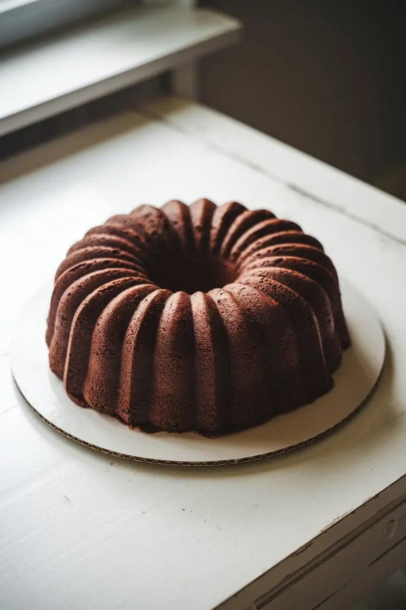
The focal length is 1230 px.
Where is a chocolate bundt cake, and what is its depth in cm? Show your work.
Pixel: (194, 318)
Edges: (49, 321), (343, 316)
Size in pixels = √((343 − 49)² + (321 − 316)²) = 294 px
Physical size ≈ 23.3 cm
Distance = focal length × physical size ÷ size in pixels = 1230 × 23.3 ÷ 294 = 97.5 cm
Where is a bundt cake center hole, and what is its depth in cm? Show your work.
Pixel: (193, 273)
Edges: (151, 275), (236, 271)
Size in pixels = √((236 − 151)² + (275 − 271)²) = 85 px
Physical size ≈ 7.3 cm
Distance = focal length × physical size ÷ size in pixels = 1230 × 7.3 ÷ 85 = 105.6 cm
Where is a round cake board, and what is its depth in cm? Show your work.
Pixel: (197, 445)
Edges: (27, 400), (371, 390)
Size in pixels = √((371 − 27)² + (400 − 390)²) = 344 px
Physical size ≈ 27.3 cm
Distance = focal length × physical size ÷ size in pixels = 1230 × 27.3 ÷ 344 = 97.6 cm
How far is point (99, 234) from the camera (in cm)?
104.7
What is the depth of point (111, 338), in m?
0.956
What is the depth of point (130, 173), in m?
1.310
